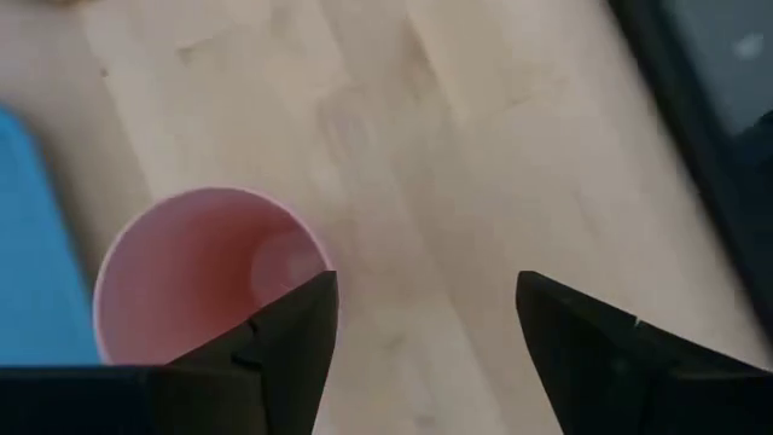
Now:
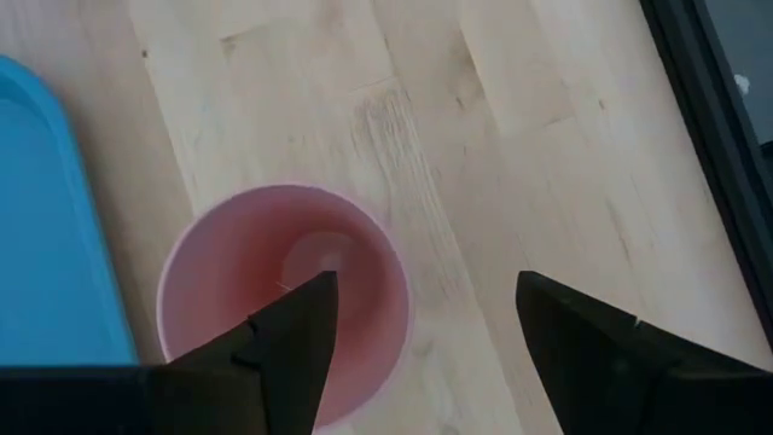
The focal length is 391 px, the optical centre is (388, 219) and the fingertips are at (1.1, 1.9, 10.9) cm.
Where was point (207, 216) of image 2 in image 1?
[142, 220]
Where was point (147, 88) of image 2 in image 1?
[110, 105]
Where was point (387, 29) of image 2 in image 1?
[338, 28]
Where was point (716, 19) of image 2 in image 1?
out of view
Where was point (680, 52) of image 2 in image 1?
[642, 32]
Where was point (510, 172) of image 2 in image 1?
[471, 162]
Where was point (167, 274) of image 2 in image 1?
[103, 278]
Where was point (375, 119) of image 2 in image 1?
[331, 119]
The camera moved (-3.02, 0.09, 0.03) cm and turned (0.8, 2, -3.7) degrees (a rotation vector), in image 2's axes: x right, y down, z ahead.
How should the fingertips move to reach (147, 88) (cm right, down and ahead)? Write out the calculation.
Match in image 1: (110, 105)
Lens distortion: small
With the camera's turn undone = (110, 105) rotated by (-0.8, -2, 3.7) degrees = (98, 90)
Parallax in x = 98 − 147 = -49 px
Pixels from centre = 98 − 388 = -290 px
Depth = (focal length × move right − pixels from centre × move ahead) / parallax = (391 × (-3.02) − (-290) × 0.03) / (-49) = (-1180.82 − (-8.7)) / (-49) = -1172.12 / (-49) = 23.9 cm
Right of the camera ≈ -14.9 cm
Down from the camera ≈ -8.1 cm
From the fingertips = (right, down, depth) − fingertips = (-14.9, -8.1, 23.9) − (1.1, 1.9, 10.9) = (-16.0, -10.0, 13.0) cm
Between the fingers? no
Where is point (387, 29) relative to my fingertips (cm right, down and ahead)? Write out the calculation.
Match in image 1: (338, 28)
Lens distortion: small
With the camera's turn undone = (338, 28) rotated by (-0.8, -2, 3.7) degrees = (337, 31)
Parallax in x = 337 − 387 = -50 px
Pixels from centre = 337 − 388 = -51 px
Depth = (focal length × move right − pixels from centre × move ahead) / parallax = (391 × (-3.02) − (-51) × 0.03) / (-50) = (-1180.82 − (-1.53)) / (-50) = -1179.29 / (-50) = 23.6 cm
Right of the camera = (x − centre x) × depth / focal length = (387 − 388) × 23.6 / 391 = -0.1 cm
Down from the camera = (y − centre y) × depth / focal length = (29 − 219) × 23.6 / 391 = -11.5 cm
From the fingertips = (right, down, depth) − fingertips = (-0.1, -11.5, 23.6) − (1.1, 1.9, 10.9) = (-1.2, -13.4, 12.7) cm
Between the fingers? no
